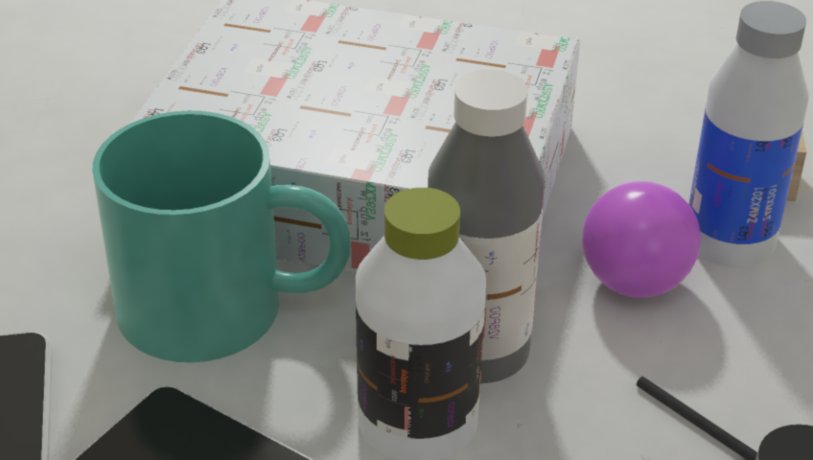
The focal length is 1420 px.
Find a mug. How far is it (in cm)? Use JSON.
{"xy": [201, 254], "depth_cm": 62.1}
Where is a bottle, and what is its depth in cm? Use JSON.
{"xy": [496, 208], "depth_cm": 58.8}
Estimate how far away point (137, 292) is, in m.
0.64
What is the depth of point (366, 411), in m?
0.61
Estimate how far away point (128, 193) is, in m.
0.67
